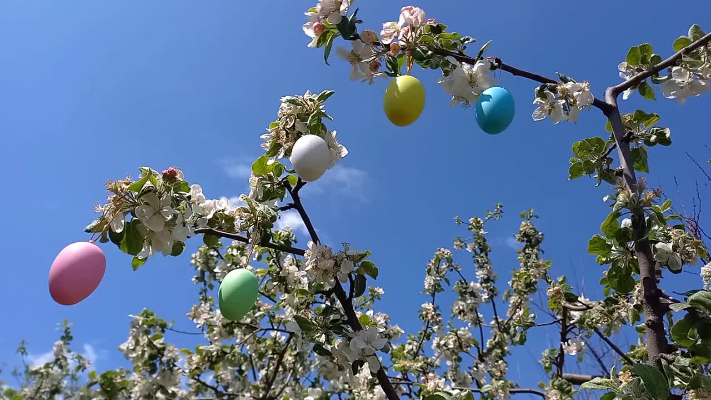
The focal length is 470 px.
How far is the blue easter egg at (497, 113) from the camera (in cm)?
54.1
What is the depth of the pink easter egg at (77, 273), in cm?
45.9
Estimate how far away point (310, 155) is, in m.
0.51
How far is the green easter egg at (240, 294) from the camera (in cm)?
49.7
